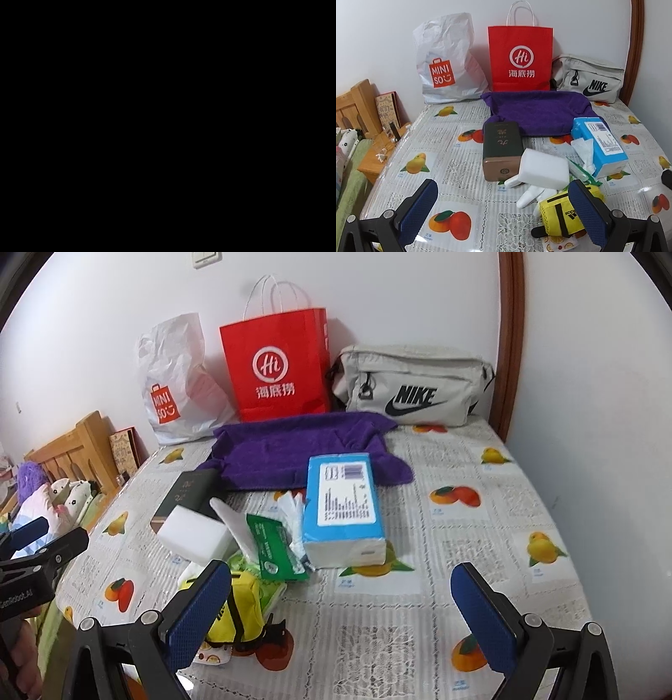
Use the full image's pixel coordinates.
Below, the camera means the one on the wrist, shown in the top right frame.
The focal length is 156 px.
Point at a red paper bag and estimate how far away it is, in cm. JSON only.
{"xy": [521, 58], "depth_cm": 51.0}
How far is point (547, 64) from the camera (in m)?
0.52
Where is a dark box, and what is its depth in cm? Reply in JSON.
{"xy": [502, 150], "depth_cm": 29.1}
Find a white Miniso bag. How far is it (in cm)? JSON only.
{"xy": [447, 61], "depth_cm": 43.7}
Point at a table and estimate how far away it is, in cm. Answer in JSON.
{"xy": [460, 163], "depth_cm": 34.7}
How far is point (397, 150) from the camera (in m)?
0.38
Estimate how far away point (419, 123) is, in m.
0.47
